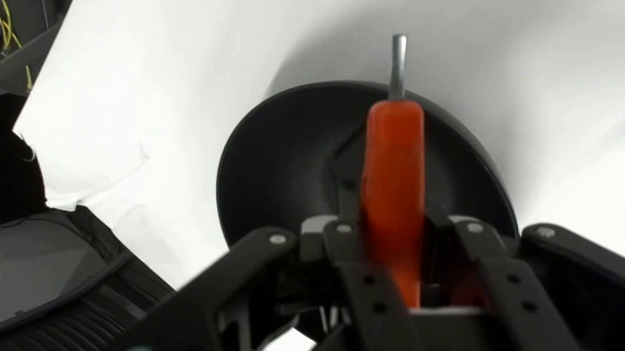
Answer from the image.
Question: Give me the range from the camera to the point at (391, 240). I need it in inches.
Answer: 5.6in

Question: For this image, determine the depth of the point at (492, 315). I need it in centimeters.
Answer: 9.2cm

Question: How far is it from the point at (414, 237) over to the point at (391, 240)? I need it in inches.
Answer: 0.3in

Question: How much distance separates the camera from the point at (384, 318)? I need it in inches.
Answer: 3.3in

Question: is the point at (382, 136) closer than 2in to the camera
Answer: No

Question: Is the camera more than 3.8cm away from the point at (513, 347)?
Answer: Yes

